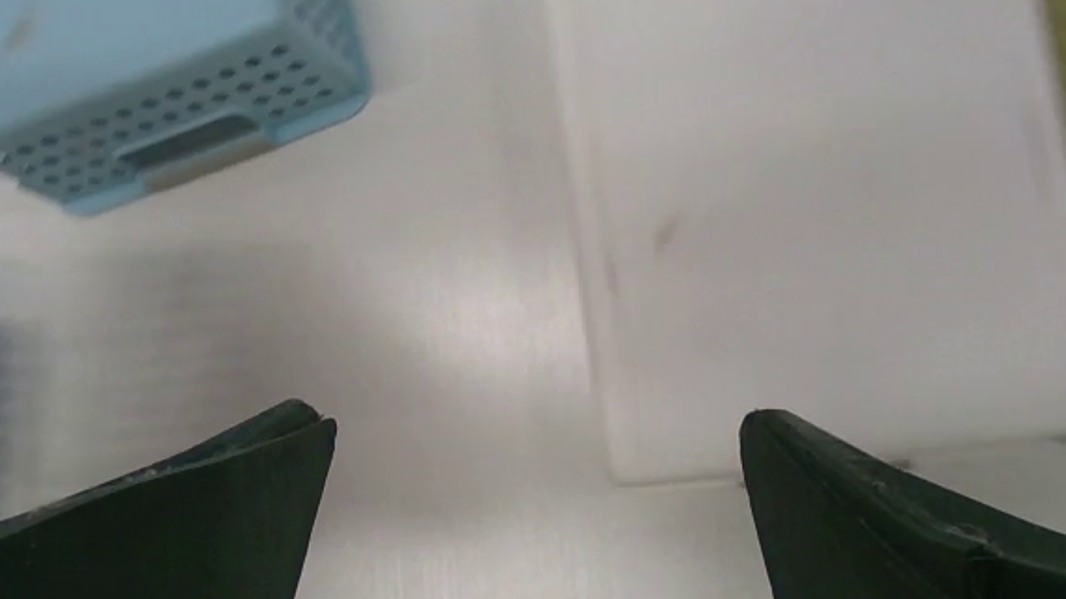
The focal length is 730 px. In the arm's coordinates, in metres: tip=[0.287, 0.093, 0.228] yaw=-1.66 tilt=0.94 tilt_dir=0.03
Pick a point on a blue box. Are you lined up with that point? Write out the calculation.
Blue box: pixel (153, 36)
Where the gripper would land, going straight down: (597, 394)
Error right in the image ≈ -0.209 m
Error up in the image ≈ 0.165 m
Image right, in the arm's axes = (cos(yaw), sin(yaw)) = (cos(-1.66), sin(-1.66)) = (-0.089, -0.996)
Image up, in the arm's axes = (-sin(yaw), cos(yaw)) = (0.996, -0.089)
Move = error right * image right + error up * image up = -0.209 * (-0.089, -0.996) + 0.165 * (0.996, -0.089) = (0.183, 0.193) m
New position = tip + move = (0.287, 0.093) + (0.183, 0.193) = (0.470, 0.286) m
Distance to move = sqrt(0.183^2 + 0.193^2) = 0.266 m
Lined up (within 0.02 m)? 0.266 >= 0.02, so no
